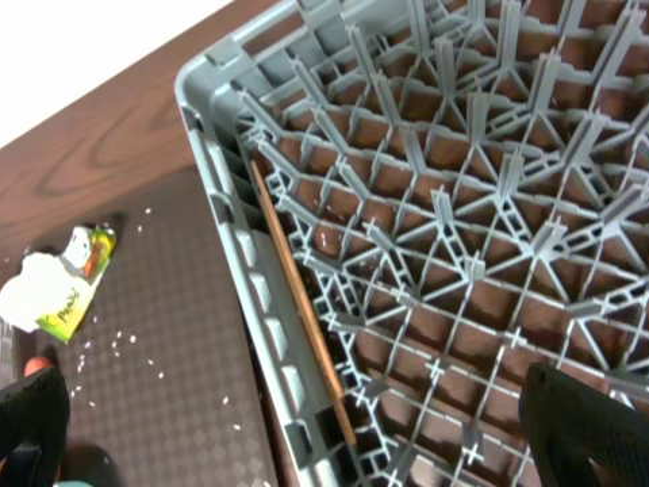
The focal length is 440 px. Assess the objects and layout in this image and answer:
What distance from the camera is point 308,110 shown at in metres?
0.448

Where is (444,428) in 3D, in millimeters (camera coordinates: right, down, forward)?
(95, 148, 358)

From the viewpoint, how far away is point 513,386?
0.093 meters

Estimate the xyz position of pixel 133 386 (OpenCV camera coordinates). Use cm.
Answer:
(-20.4, 15.2, 45.5)

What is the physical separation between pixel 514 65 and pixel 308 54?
186 mm

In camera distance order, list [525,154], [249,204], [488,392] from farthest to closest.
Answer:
[249,204]
[525,154]
[488,392]

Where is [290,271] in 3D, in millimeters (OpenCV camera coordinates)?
(-32, 25, 402)

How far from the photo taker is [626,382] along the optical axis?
30.5 centimetres

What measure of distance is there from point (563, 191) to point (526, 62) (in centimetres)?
11.9

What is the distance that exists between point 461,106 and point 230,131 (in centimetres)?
22.7

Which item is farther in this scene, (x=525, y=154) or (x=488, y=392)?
(x=525, y=154)

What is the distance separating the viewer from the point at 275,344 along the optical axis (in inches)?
12.96

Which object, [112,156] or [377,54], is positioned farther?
[112,156]

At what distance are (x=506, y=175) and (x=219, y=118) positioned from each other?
0.898 feet

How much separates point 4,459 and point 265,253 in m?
0.323

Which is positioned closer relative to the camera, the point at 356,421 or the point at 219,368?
the point at 356,421

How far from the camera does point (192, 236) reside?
0.470 meters

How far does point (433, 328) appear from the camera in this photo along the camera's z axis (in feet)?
1.227

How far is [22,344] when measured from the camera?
513mm

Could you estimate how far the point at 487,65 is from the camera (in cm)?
39.2

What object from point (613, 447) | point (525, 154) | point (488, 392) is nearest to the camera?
point (613, 447)

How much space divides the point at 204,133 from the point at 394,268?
207 mm

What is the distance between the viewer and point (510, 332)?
1.131 feet
